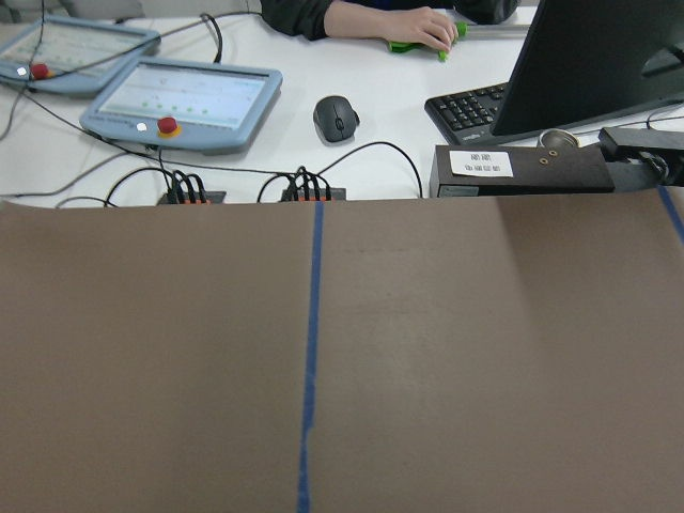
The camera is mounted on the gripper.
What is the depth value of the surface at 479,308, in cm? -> I'd say 48.1 centimeters.
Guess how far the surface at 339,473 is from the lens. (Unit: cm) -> 38.9 centimeters.
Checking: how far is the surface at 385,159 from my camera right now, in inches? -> Around 28.9 inches.
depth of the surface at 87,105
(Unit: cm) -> About 78.5 centimeters.
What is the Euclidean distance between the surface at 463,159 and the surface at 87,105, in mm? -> Somewhere around 594 millimeters.
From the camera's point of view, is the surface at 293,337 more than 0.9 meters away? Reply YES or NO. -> NO
